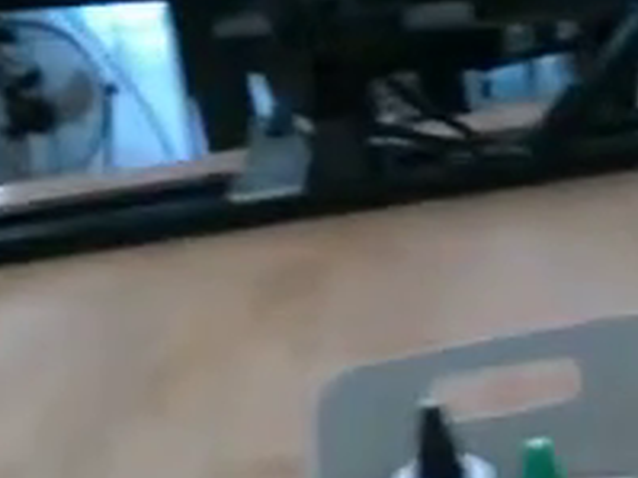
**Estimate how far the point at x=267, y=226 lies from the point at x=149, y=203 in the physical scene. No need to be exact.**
Straight line: 9 cm.

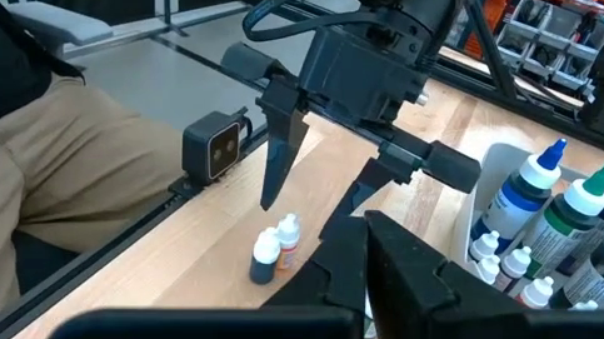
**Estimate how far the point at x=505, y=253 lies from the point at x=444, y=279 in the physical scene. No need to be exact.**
Straight line: 32 cm.

